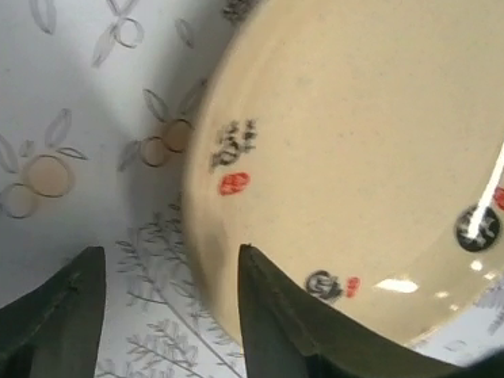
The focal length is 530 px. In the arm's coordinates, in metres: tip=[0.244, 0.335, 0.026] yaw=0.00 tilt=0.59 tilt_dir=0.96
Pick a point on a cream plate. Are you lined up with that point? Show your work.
Cream plate: at (393, 123)
Spot straight below the gripper: (158, 241)
Error right in the picture: about 0.081 m
Error up in the picture: about 0.028 m
Picture right, in the arm's axes = (cos(yaw), sin(yaw)) = (cos(0.00), sin(0.00)) = (1.000, 0.000)
Picture up, in the arm's axes = (-sin(yaw), cos(yaw)) = (0.000, 1.000)
Move = error right * picture right + error up * picture up = 0.081 * (1.000, 0.000) + 0.028 * (0.000, 1.000) = (0.081, 0.028) m
Target = tip + move = (0.244, 0.335) + (0.081, 0.028) = (0.325, 0.363) m
Distance to move = sqrt(0.081^2 + 0.028^2) = 0.086 m
Lined up (within 0.02 m)? 0.086 >= 0.02, so no
